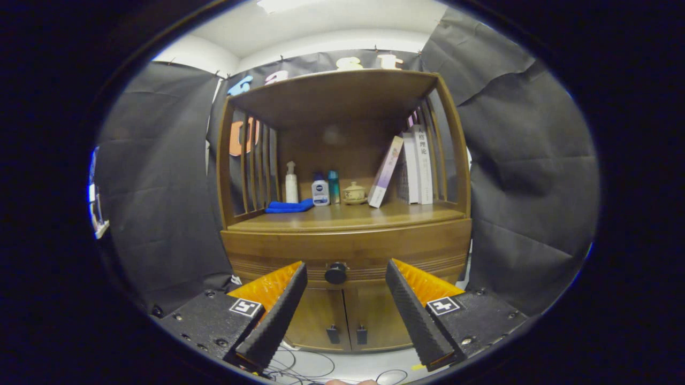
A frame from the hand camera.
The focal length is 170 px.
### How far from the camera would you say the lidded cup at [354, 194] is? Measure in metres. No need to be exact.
0.57

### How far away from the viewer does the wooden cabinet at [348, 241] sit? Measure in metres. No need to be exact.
0.30

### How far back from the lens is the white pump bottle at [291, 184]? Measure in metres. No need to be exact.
0.62

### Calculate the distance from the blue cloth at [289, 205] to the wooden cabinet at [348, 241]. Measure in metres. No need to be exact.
0.29

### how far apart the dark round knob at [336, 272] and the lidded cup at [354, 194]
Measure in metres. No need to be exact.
0.35

